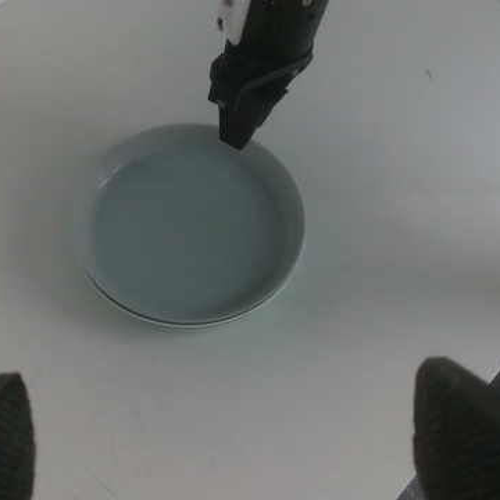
Q: At what distance from the camera does the white bowl at (178, 320) appear?
A. 32 centimeters
B. 47 centimeters
C. 70 centimeters
D. 21 centimeters
A: B
Q: At what distance from the camera does the pale grey-blue bowl at (185, 221) appear?
A. 54 centimeters
B. 33 centimeters
A: A
Q: Need to know: does aligning with the white bowl at (178, 320) require a leftward move of the jaws?
A. Yes
B. No
A: A
Q: How far to the side of the end effector does the pale grey-blue bowl at (185, 221) lie?
A. left by 2 centimeters
B. right by 2 centimeters
A: A
